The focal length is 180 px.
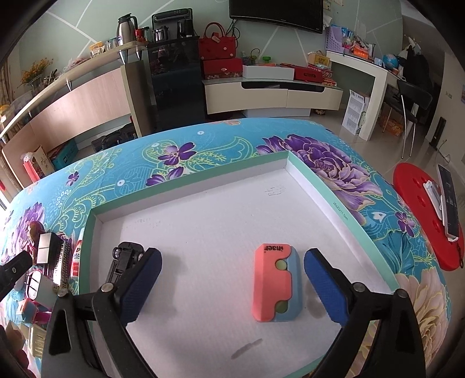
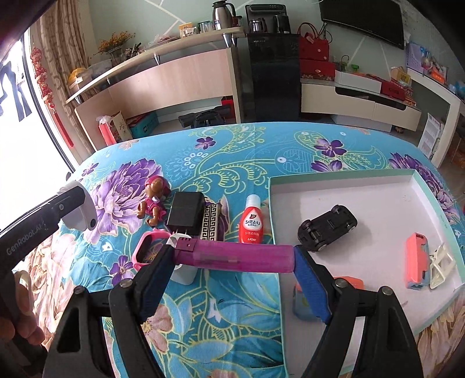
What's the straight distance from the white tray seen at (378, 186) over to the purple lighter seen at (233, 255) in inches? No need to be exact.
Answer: ~10 inches
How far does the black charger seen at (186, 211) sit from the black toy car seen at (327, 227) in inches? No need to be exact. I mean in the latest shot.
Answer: Close to 7 inches.
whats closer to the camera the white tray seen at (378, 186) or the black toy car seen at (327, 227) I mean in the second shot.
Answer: The black toy car sits closer.
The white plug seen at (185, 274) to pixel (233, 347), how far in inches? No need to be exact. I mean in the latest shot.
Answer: The distance is about 4 inches.
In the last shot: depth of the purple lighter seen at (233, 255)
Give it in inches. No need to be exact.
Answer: It's 4 inches away.
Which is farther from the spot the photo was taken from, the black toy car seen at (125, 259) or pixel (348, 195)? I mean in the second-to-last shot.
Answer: Farther: pixel (348, 195)
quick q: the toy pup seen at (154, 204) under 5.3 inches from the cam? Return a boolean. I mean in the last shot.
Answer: False
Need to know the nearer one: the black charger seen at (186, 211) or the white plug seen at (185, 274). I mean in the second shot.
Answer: The white plug is nearer the lens.
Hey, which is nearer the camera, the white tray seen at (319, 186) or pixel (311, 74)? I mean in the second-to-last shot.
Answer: I'd say the white tray seen at (319, 186).
